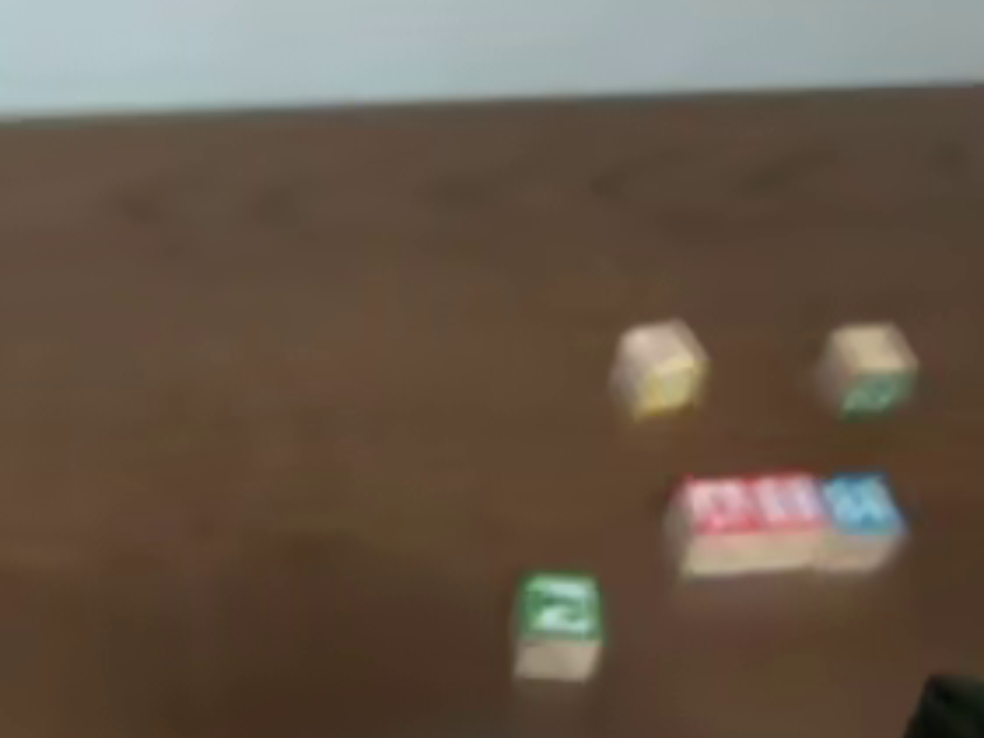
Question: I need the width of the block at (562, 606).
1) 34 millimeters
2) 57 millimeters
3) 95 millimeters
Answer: 1) 34 millimeters

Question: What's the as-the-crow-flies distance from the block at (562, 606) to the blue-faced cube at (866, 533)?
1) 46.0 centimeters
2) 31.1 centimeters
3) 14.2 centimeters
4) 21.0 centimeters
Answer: 3) 14.2 centimeters

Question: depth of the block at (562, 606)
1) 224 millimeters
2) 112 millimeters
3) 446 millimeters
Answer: 3) 446 millimeters

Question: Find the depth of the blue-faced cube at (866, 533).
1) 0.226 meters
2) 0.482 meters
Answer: 2) 0.482 meters

